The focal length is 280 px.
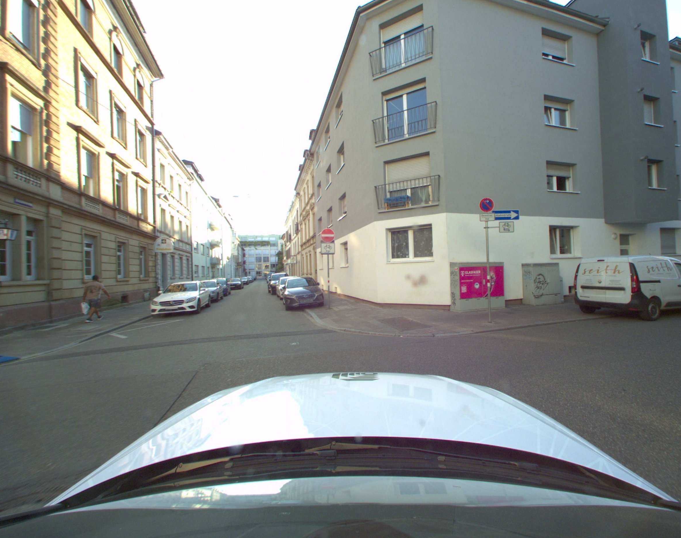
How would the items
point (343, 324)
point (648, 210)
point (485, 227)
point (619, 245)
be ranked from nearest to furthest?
point (343, 324)
point (485, 227)
point (648, 210)
point (619, 245)

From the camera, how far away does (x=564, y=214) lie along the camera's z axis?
11.2 m

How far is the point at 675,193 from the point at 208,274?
149ft

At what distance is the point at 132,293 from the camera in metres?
17.0

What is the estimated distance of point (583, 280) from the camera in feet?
27.4

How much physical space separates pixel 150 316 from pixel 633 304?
17.2 m

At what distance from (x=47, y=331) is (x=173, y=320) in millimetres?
3394

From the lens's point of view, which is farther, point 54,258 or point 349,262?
point 349,262

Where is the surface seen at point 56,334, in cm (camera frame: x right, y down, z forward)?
(-862, 197, 891)

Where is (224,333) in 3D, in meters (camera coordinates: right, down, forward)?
(-3.24, 1.79, 8.06)

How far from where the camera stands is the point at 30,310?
968 centimetres

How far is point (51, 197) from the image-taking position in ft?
35.0

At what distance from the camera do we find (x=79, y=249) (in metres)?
12.5

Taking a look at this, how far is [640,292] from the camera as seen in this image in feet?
23.5

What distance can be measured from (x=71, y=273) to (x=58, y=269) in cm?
105

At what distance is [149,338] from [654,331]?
12362 mm

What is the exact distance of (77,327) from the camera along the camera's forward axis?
32.7 feet

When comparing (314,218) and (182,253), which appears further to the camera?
(182,253)

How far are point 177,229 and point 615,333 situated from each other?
98.3ft

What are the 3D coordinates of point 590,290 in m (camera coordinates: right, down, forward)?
(7.48, 0.65, 8.07)

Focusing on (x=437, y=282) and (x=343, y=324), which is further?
(x=437, y=282)

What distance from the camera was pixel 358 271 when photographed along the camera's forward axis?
13258mm

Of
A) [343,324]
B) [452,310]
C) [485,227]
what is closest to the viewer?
[343,324]
